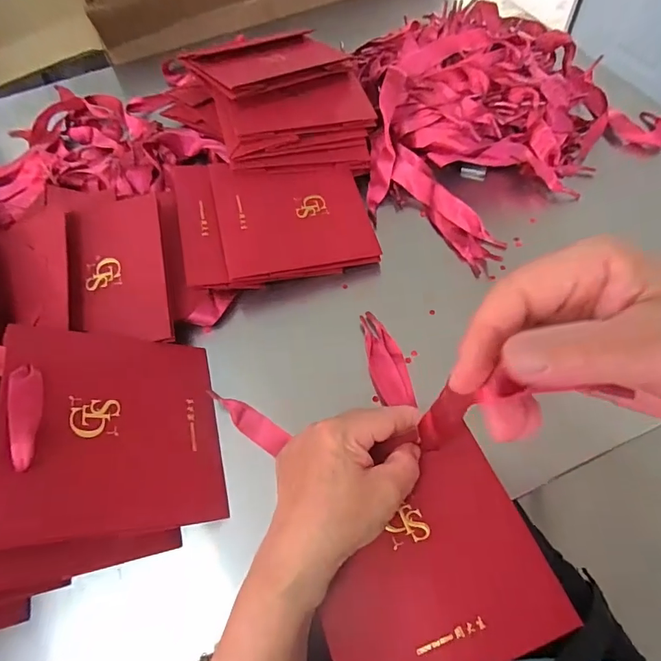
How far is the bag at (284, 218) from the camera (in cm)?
41.8
